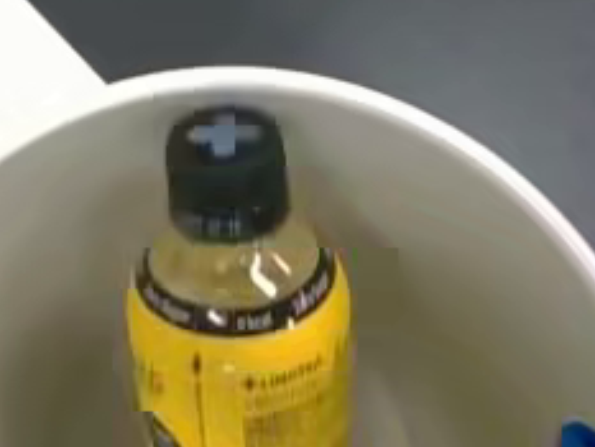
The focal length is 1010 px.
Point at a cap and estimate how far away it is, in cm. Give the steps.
Pixel: (225, 174)
Edge pixels: (227, 106), (227, 241)
Size in the image = 241 - 106 = 135 px
Physical size ≈ 3.4 cm
Depth = focal length · physical size / size in the image = 1010 · 3.4 / 135 = 25.4 cm
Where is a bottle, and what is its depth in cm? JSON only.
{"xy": [238, 338], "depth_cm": 25.7}
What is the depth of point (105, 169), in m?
0.29
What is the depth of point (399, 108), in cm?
25.1
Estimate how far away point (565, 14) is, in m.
1.26
